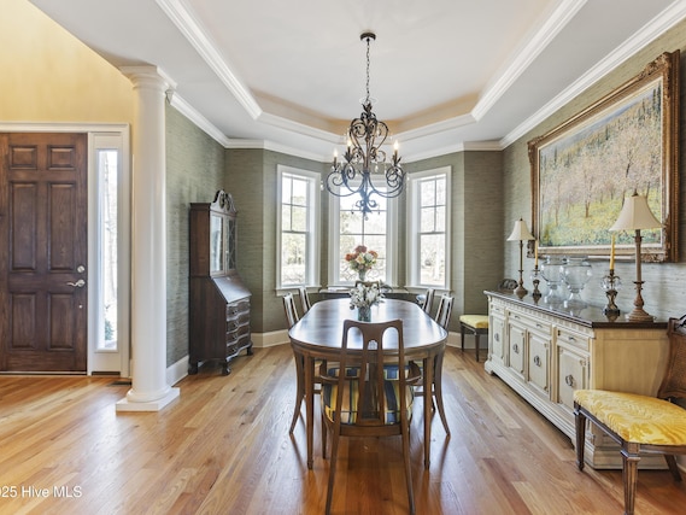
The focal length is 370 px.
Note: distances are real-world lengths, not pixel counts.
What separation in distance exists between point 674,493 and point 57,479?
3.49 meters

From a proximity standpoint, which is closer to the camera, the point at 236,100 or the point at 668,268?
the point at 668,268

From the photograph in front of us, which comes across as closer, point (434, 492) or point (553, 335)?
point (434, 492)

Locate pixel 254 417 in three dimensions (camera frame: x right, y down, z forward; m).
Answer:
(-0.70, 1.28, 2.97)

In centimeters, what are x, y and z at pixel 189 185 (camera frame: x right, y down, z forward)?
(-172, -81, 423)

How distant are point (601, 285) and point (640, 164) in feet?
3.09

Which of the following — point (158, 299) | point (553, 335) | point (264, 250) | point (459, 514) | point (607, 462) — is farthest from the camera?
point (264, 250)

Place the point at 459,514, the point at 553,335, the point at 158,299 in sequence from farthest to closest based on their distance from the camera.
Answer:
the point at 158,299 → the point at 553,335 → the point at 459,514

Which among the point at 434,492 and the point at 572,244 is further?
the point at 572,244

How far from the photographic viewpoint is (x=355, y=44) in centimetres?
325

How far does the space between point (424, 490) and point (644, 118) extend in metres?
2.82

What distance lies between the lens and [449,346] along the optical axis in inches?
203

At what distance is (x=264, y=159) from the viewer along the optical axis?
520 centimetres

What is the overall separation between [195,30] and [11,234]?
3.00 metres

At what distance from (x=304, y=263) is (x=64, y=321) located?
294 cm

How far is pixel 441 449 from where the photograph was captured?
8.05 feet

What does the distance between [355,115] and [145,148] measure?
9.04 ft

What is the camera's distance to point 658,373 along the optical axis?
85.3 inches

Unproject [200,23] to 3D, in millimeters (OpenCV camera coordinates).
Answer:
(-1083, -1788, 2869)

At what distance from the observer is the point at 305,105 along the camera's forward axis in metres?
4.73

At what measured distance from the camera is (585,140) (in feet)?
10.3

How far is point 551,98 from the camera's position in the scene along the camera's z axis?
3.60 metres

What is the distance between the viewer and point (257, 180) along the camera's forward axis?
17.0 ft
